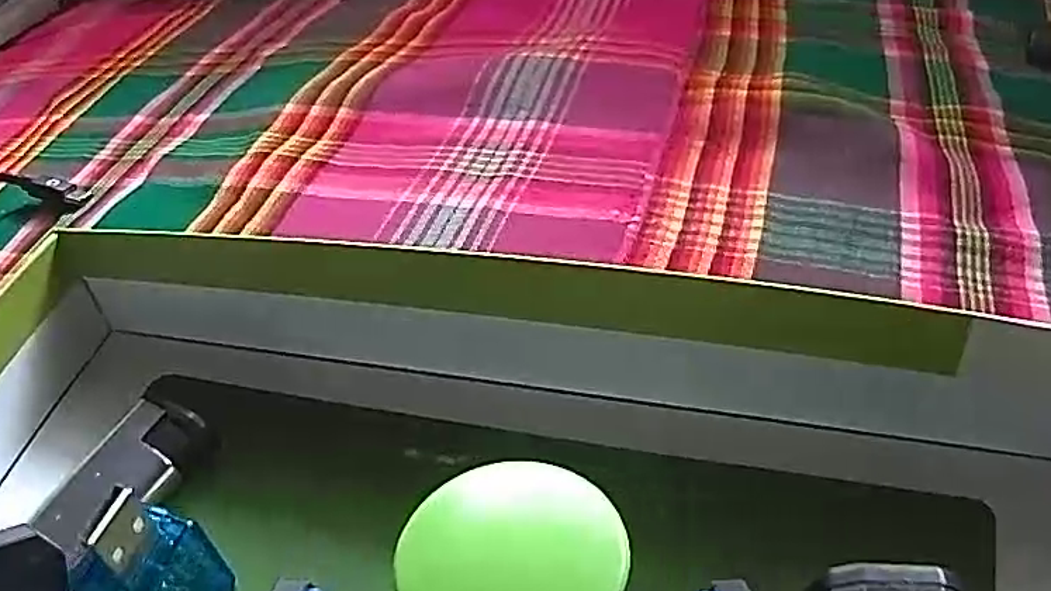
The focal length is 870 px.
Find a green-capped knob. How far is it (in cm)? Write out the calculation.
Location: (511, 562)
Opposite edges: (394, 563), (629, 563)
Apparent size = 629 - 394 = 235 px
Real size ≈ 3.4 cm
Depth = focal length × real size / apparent size = 870 × 3.4 / 235 = 12.6 cm
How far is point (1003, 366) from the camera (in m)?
0.14
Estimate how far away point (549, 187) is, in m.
0.23
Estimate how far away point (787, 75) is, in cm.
26.3
